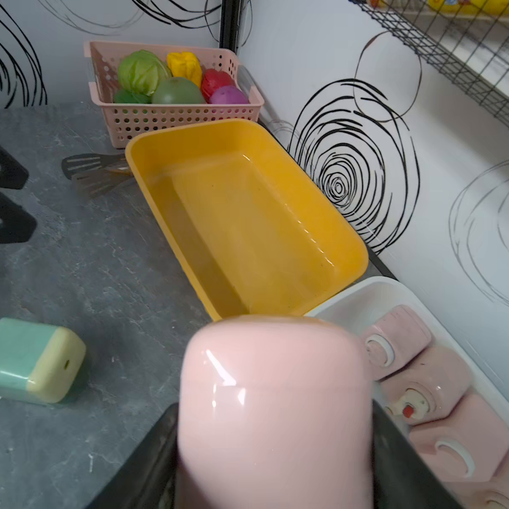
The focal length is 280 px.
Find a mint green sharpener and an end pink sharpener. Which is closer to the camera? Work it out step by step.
Mint green sharpener: pixel (23, 359), depth ≈ 24.1 cm
End pink sharpener: pixel (275, 423), depth ≈ 7.0 cm
Depths: 7.0 < 24.1
Closer to the camera: end pink sharpener
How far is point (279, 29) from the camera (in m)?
0.592
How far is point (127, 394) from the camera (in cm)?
31.2
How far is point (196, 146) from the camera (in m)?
0.508
